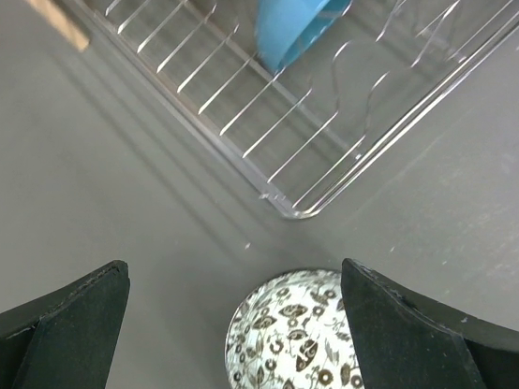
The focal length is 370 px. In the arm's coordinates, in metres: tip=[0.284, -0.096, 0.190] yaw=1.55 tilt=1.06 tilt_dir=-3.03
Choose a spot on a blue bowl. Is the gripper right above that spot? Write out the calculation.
Blue bowl: at (291, 23)
Spot straight below the gripper: (266, 274)
Gap right in the image ≈ 0.021 m
Gap up in the image ≈ 0.169 m
Image right, in the arm's axes = (cos(yaw), sin(yaw)) = (cos(1.55), sin(1.55)) = (0.021, 1.000)
Image up, in the arm's axes = (-sin(yaw), cos(yaw)) = (-1.000, 0.021)
Move = gap right × image right + gap up × image up = 0.021 × (0.021, 1.000) + 0.169 × (-1.000, 0.021) = (-0.169, 0.025) m
Goal = tip + move = (0.284, -0.096) + (-0.169, 0.025) = (0.115, -0.071) m
Length of the move = √((-0.169)² + 0.025²) = 0.171 m
Lined up (within 0.02 m)? 0.171 ≥ 0.02, so no
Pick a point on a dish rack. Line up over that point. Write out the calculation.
Dish rack: at (302, 131)
Spot straight below the gripper: (266, 274)
Gap right in the image ≈ 0.022 m
Gap up in the image ≈ 0.128 m
Image right, in the arm's axes = (cos(yaw), sin(yaw)) = (cos(1.55), sin(1.55)) = (0.021, 1.000)
Image up, in the arm's axes = (-sin(yaw), cos(yaw)) = (-1.000, 0.021)
Move = gap right × image right + gap up × image up = 0.022 × (0.021, 1.000) + 0.128 × (-1.000, 0.021) = (-0.128, 0.025) m
Goal = tip + move = (0.284, -0.096) + (-0.128, 0.025) = (0.156, -0.071) m
Length of the move = √((-0.128)² + 0.025²) = 0.130 m
Lined up before the move (within 0.02 m)? 0.130 ≥ 0.02, so no
